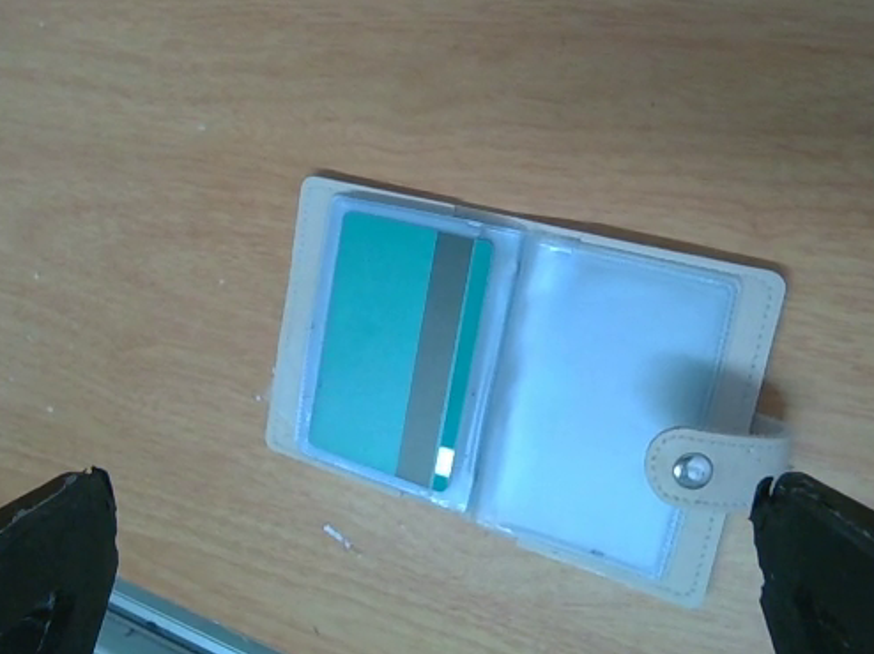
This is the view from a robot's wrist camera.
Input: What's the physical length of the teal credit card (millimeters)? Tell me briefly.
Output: It's about 85 millimetres long.
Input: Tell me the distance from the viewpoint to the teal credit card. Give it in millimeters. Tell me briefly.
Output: That's 230 millimetres.
